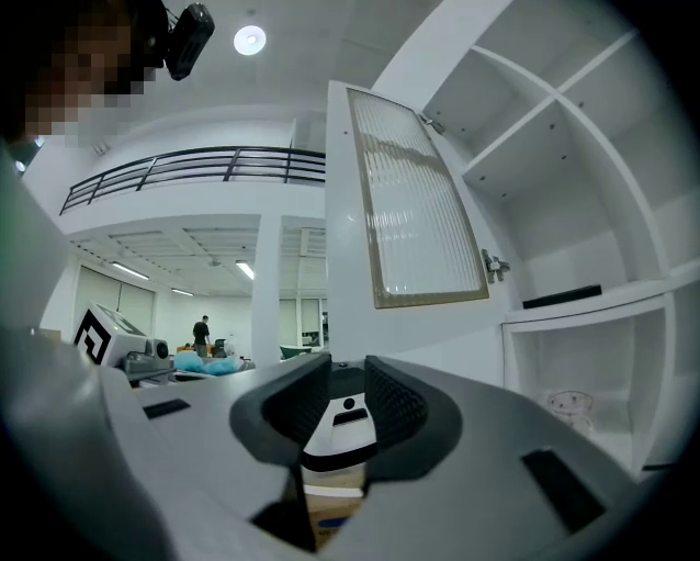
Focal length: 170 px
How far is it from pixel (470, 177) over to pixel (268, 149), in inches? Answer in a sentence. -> The estimated distance from pixel (268, 149) to pixel (470, 177) is 107.9 inches.
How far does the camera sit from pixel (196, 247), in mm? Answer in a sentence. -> The distance from the camera to pixel (196, 247) is 2259 millimeters.
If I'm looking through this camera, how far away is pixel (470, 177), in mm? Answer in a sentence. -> In this image, the depth of pixel (470, 177) is roughly 289 millimeters.
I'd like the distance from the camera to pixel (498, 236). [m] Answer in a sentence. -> In camera coordinates, pixel (498, 236) has a depth of 0.287 meters.
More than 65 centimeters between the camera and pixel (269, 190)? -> yes
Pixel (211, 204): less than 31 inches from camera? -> no
